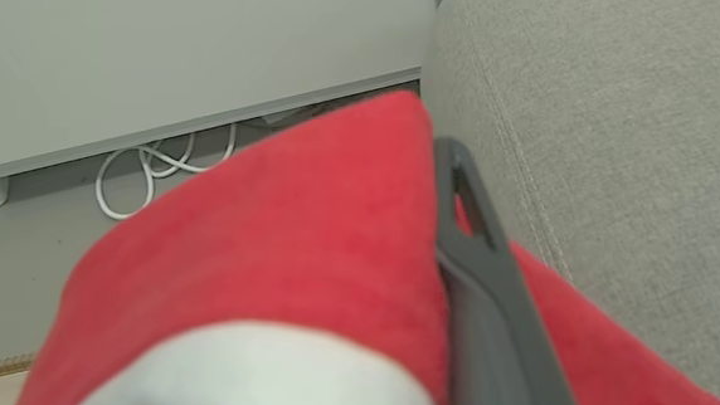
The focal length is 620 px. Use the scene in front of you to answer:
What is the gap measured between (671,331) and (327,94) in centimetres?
67.8

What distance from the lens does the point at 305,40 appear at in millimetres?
789

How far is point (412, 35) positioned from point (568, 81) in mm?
505

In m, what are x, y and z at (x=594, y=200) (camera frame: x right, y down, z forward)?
(0.106, 0.000, 0.271)

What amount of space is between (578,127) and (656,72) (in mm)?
54

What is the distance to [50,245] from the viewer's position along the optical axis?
851 millimetres

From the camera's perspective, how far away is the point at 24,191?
942 mm

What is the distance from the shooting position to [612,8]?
354mm

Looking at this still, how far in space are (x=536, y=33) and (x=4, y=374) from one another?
474 millimetres

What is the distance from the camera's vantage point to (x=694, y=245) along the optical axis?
0.234m

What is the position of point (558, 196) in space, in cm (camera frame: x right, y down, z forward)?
(9.3, -0.2, 28.4)

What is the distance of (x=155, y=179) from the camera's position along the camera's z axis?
0.895 m

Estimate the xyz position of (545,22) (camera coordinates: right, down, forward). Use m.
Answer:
(0.118, -0.115, 0.371)

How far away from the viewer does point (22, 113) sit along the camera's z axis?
2.660 ft

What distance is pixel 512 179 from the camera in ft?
1.024

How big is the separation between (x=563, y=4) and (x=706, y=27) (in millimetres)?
93

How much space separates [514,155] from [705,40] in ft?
0.405

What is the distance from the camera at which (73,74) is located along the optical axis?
0.782m
